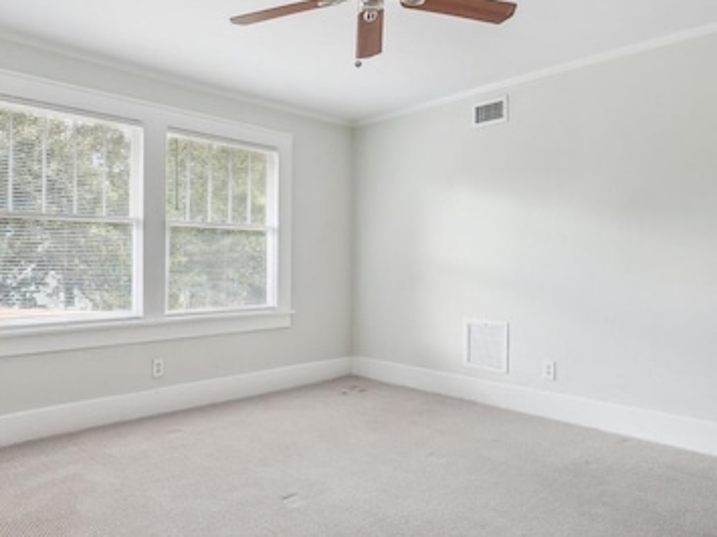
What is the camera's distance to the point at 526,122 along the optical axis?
173 inches

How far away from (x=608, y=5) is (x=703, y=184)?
1.26 metres

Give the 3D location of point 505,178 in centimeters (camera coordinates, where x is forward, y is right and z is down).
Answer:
(454, 116, -72)

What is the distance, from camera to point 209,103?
4513 millimetres

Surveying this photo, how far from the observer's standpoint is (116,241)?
3986 millimetres

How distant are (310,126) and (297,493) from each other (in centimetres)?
351

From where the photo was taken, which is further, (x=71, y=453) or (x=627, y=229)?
(x=627, y=229)

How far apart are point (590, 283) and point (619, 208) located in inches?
21.6

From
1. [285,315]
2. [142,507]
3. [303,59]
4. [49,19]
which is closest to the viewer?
[142,507]

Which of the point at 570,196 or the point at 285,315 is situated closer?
the point at 570,196

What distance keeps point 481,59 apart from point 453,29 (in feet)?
2.08

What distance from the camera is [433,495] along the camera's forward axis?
9.41 ft

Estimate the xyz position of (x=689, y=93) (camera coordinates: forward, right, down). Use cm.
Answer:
(361, 205, -109)

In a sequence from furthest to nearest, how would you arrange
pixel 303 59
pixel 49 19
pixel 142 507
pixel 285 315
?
pixel 285 315
pixel 303 59
pixel 49 19
pixel 142 507

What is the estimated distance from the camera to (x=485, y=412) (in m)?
4.39

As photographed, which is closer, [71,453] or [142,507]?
[142,507]

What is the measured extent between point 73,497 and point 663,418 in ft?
11.5

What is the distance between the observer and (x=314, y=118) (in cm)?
534

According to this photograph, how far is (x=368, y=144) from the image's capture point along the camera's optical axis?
560 cm

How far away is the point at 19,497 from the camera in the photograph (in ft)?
8.83

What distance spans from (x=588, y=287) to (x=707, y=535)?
1.86 meters

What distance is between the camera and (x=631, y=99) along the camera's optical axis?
12.7 ft

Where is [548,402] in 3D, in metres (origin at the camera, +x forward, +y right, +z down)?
(4.29, 1.39, 0.99)
